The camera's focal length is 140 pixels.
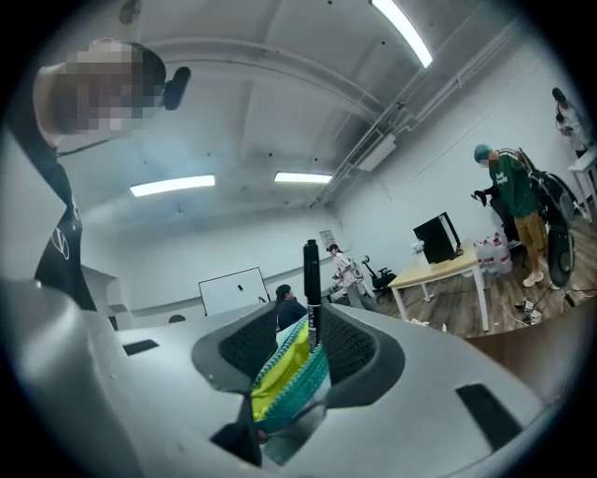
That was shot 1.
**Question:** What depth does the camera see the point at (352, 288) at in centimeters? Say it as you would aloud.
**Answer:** Two hundred fifty-two centimetres

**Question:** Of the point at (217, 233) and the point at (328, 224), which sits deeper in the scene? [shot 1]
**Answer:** The point at (328, 224)

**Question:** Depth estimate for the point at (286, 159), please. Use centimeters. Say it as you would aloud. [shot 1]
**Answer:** Two hundred seventy-eight centimetres

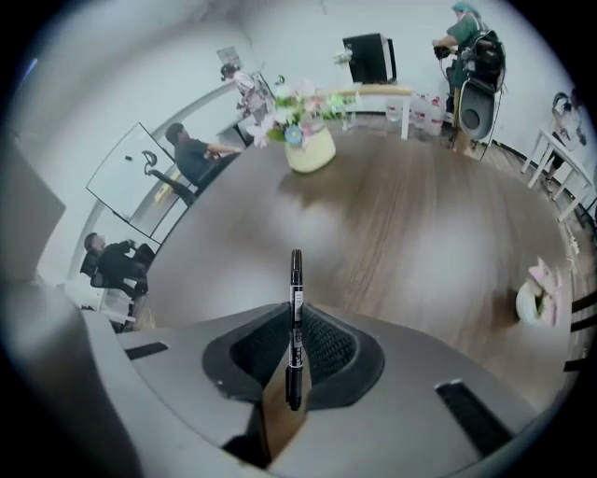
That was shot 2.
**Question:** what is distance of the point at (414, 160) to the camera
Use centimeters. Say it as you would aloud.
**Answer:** Twenty-five centimetres

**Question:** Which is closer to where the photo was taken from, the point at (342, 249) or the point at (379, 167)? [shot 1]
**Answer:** The point at (379, 167)

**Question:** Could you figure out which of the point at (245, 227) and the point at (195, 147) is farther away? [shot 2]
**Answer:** The point at (195, 147)

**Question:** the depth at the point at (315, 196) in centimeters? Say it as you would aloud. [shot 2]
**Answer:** Twenty-nine centimetres

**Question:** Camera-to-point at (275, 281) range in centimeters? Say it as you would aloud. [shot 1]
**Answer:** Three hundred twenty centimetres

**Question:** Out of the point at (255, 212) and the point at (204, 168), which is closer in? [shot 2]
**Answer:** The point at (255, 212)

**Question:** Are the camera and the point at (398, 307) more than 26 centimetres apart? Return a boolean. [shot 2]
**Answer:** False

